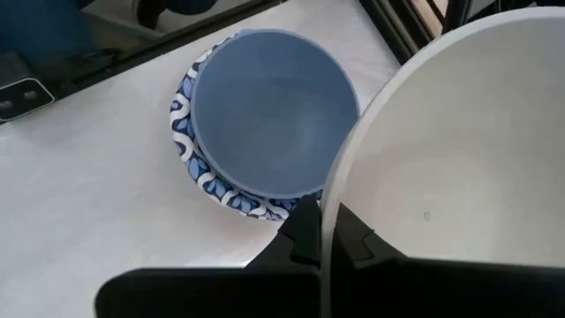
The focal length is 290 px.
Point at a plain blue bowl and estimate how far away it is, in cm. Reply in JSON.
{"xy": [268, 124], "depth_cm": 30.3}
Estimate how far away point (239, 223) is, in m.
0.320
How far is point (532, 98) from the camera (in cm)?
12.0
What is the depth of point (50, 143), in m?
0.261
